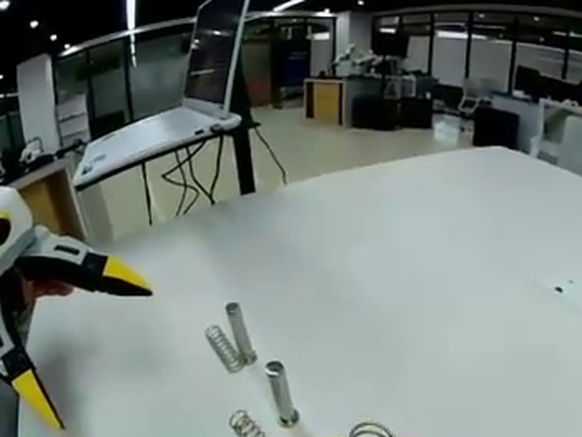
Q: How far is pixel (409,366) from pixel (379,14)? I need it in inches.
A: 278.5 inches
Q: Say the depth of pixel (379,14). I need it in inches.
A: 229.6 inches
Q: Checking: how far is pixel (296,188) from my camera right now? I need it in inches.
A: 25.4 inches
